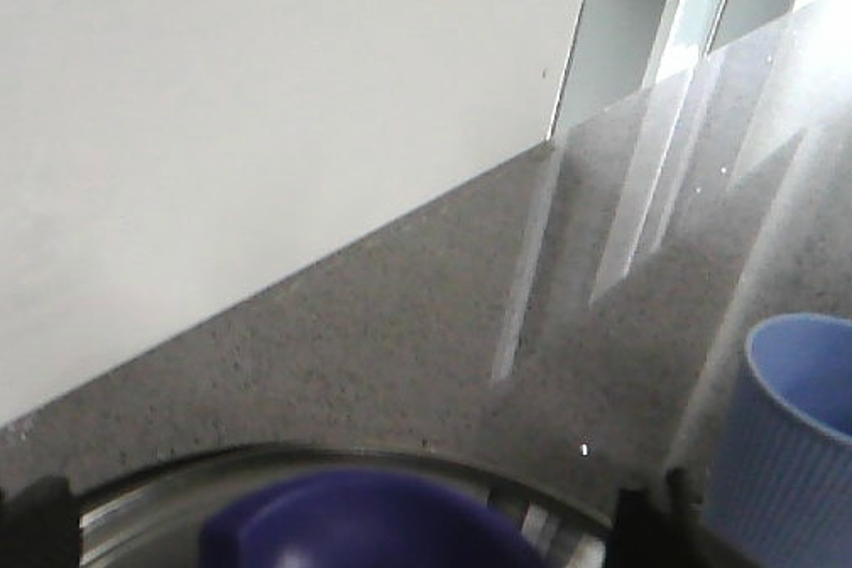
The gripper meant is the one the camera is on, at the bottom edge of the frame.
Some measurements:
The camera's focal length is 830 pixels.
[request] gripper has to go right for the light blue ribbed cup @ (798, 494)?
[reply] yes
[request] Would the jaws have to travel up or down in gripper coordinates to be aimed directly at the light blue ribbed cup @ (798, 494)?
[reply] down
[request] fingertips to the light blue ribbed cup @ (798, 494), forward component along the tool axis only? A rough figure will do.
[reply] 0.16 m
